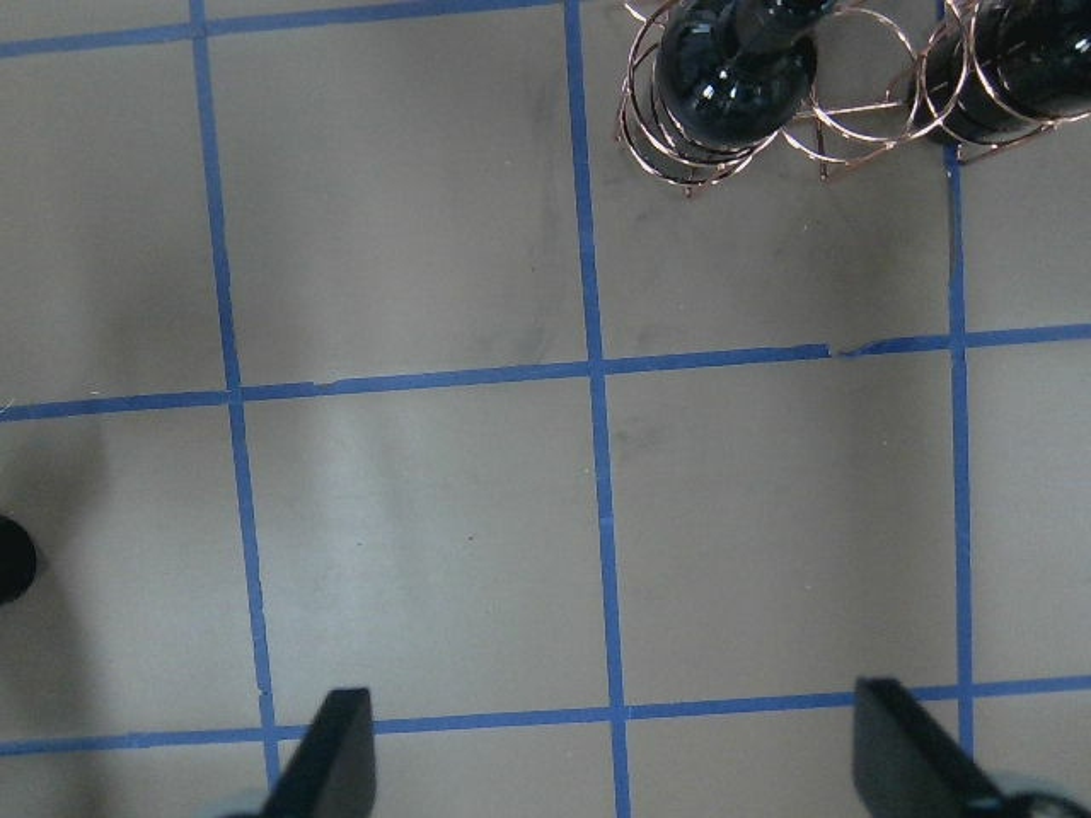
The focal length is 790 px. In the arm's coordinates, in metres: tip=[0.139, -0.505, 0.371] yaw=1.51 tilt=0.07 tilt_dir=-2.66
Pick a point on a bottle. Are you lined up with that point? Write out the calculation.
Bottle: pixel (737, 60)
Spot straight below the gripper: (589, 475)
Gap right in the picture ~ 0.062 m
Gap up in the picture ~ 0.196 m
Picture right, in the arm's axes = (cos(yaw), sin(yaw)) = (cos(1.51), sin(1.51)) = (0.061, 0.998)
Picture up, in the arm's axes = (-sin(yaw), cos(yaw)) = (-0.998, 0.061)
Move = gap right * picture right + gap up * picture up = 0.062 * (0.061, 0.998) + 0.196 * (-0.998, 0.061) = (-0.192, 0.074) m
Goal = tip + move = (0.139, -0.505) + (-0.192, 0.074) = (-0.053, -0.431) m
Distance to move = sqrt((-0.192)**2 + 0.074**2) = 0.206 m
Lined up (within 0.02 m)? 0.206 >= 0.02, so no
